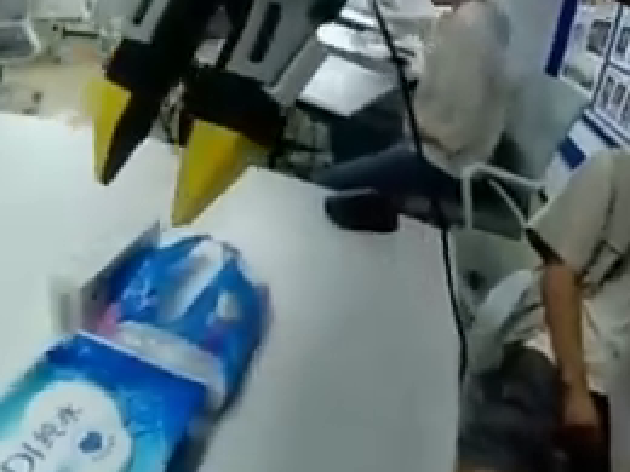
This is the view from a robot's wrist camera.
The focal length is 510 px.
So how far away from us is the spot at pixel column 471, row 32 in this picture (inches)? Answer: The spot at pixel column 471, row 32 sits about 54.1 inches away.
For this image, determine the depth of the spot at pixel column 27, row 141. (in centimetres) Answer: 62.5 centimetres or so.
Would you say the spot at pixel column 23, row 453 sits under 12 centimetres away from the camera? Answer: no
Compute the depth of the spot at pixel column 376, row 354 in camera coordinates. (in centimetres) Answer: The camera is 42.8 centimetres from the spot at pixel column 376, row 354.
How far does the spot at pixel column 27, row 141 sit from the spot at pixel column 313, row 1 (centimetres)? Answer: roughly 58.7 centimetres
